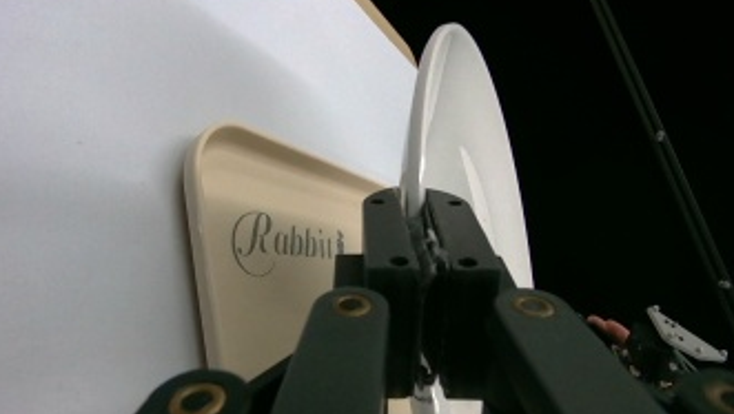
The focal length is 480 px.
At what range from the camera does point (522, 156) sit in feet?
4.004

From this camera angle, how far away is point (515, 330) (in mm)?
66

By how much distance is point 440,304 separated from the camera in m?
0.087

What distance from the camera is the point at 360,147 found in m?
0.385

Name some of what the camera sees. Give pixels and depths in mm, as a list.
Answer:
- plate [464,140]: 235 mm

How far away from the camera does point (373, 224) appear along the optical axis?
0.102 meters

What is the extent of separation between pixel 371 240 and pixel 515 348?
0.121 feet

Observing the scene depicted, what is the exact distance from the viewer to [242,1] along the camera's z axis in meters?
0.287

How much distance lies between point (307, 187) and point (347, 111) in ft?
0.386

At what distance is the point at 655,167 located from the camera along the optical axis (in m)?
1.092

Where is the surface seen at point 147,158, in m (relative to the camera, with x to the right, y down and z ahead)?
(-0.084, -0.019, 0.185)

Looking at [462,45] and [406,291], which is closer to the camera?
[406,291]

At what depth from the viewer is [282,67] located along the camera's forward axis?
308 mm

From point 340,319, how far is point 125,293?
0.119 m

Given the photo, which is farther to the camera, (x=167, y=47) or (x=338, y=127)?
(x=338, y=127)

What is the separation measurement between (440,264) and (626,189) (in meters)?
1.198

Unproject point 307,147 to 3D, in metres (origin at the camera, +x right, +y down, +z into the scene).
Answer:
(-0.038, -0.038, 0.306)
